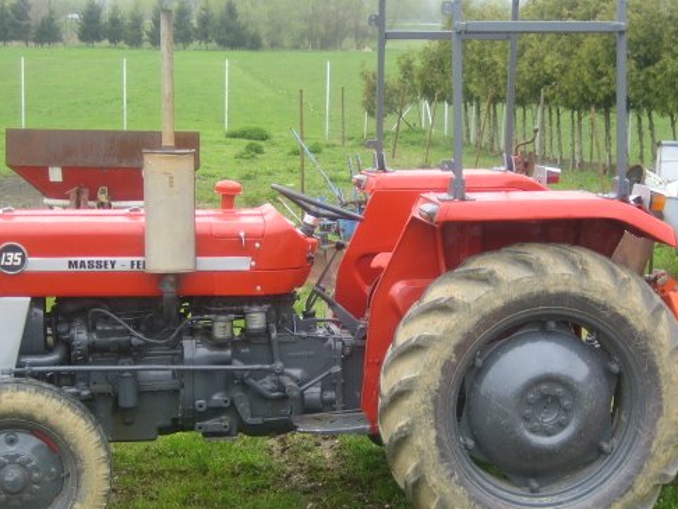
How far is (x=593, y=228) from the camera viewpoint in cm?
477

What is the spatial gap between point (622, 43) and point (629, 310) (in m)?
1.02

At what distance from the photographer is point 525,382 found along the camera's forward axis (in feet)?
14.6

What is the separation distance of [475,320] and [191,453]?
2149 mm

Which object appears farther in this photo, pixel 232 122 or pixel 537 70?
pixel 232 122

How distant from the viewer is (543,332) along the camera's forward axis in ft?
14.9

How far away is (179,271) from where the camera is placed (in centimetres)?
465

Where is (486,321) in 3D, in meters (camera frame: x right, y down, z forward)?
(0.55, 0.25, 4.35)

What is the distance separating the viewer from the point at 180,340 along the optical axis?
193 inches

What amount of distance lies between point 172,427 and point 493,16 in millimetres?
19697

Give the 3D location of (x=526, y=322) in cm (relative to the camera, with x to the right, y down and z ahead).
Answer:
(73, 27, 454)

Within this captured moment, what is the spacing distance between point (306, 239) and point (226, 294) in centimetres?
42

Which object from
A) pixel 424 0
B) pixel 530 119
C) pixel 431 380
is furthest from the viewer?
pixel 530 119

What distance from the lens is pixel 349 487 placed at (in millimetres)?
5437

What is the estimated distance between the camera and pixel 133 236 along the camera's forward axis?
476 cm

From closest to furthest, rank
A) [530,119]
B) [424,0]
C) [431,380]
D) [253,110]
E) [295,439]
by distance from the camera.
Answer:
1. [431,380]
2. [295,439]
3. [424,0]
4. [530,119]
5. [253,110]

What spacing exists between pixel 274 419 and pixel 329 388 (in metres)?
0.28

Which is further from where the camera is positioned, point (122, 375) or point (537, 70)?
point (537, 70)

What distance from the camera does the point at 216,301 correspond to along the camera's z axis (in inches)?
193

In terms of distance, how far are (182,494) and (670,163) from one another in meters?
8.21

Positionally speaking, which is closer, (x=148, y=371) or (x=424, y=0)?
(x=148, y=371)

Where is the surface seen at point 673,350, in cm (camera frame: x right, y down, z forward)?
(129, 37, 448)

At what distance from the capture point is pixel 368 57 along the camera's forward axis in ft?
178
